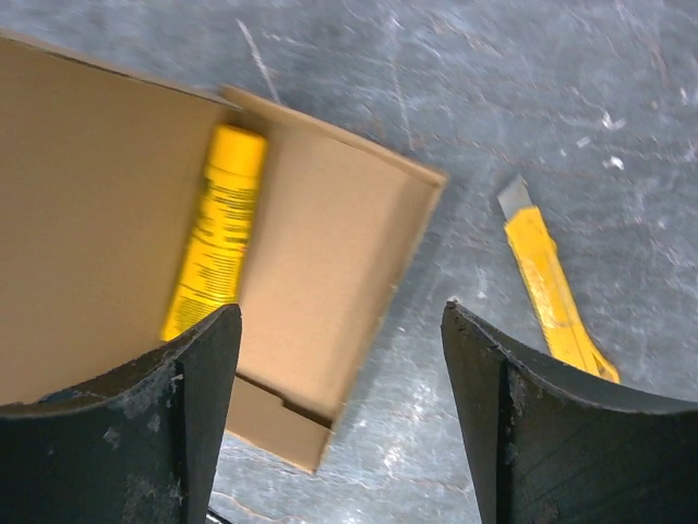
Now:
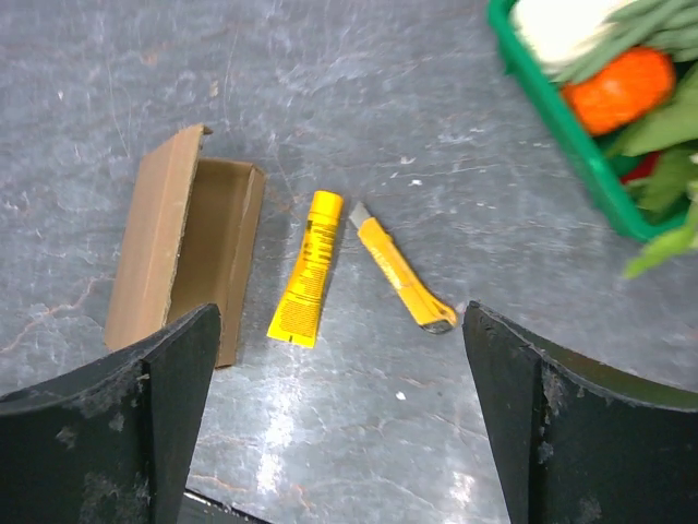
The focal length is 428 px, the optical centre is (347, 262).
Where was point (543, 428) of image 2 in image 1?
on the gripper
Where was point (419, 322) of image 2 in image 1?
hidden
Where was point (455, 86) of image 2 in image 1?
out of view
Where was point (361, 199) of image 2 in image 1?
[520, 169]
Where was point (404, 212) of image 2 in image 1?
[582, 206]
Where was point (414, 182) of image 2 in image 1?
[614, 163]
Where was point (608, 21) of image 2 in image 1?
out of view
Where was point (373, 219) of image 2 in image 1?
[536, 211]
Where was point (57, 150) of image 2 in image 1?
out of view
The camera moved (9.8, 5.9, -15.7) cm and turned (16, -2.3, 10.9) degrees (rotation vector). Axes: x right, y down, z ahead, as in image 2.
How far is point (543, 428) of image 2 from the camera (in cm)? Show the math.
In image 1: it moves with the camera, so can't triangulate
Estimated depth ≈ 9.2 cm
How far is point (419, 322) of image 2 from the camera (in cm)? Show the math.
In image 1: hidden, so can't triangulate
Estimated depth ≈ 39.0 cm
